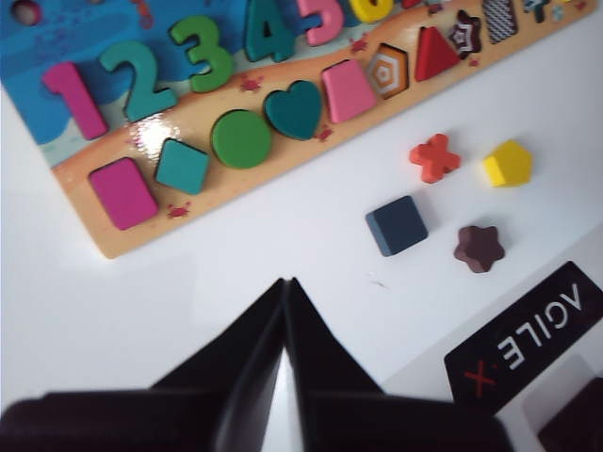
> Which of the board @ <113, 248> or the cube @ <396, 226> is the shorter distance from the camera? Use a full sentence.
Of the cube @ <396, 226> and the board @ <113, 248>, the one nearer the lens is the board.
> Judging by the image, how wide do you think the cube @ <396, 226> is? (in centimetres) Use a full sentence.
The cube @ <396, 226> has a width of 4 centimetres.
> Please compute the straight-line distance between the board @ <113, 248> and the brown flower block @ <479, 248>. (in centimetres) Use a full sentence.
A straight line from the board @ <113, 248> to the brown flower block @ <479, 248> would be 23 centimetres long.
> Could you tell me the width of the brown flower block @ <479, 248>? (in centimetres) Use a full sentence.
The brown flower block @ <479, 248> measures 3 centimetres across.
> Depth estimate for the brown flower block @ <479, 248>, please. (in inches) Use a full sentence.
Along the camera's viewing axis, the brown flower block @ <479, 248> is 12 inches out.
